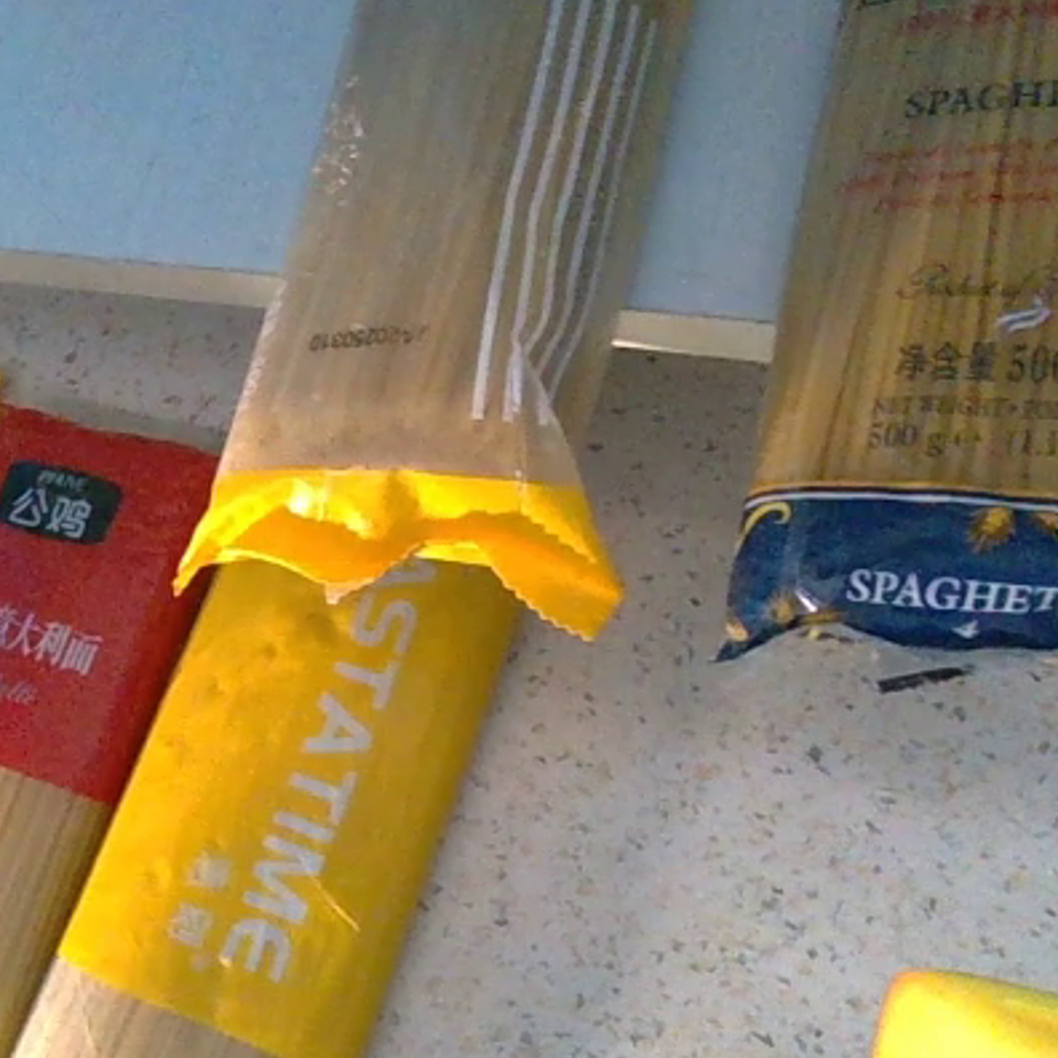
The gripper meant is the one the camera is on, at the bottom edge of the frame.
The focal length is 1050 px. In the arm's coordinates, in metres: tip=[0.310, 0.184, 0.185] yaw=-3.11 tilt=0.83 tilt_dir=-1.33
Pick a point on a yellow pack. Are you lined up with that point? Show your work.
Yellow pack: pixel (439, 311)
Going straight down, the gripper lands at: (552, 1020)
Offset right in the image ≈ -0.005 m
Offset up in the image ≈ 0.130 m
Image right, in the arm's axes = (cos(yaw), sin(yaw)) = (cos(-3.11), sin(-3.11)) = (-1.000, -0.032)
Image up, in the arm's axes = (-sin(yaw), cos(yaw)) = (0.032, -1.000)
Move = offset right × image right + offset up × image up = -0.005 × (-1.000, -0.032) + 0.130 × (0.032, -1.000) = (0.009, -0.130) m
Goal = tip + move = (0.310, 0.184) + (0.009, -0.130) = (0.319, 0.054) m
Length of the move = √(0.009² + (-0.130)²) = 0.130 m
Lined up (within 0.02 m)? 0.130 ≥ 0.02, so no
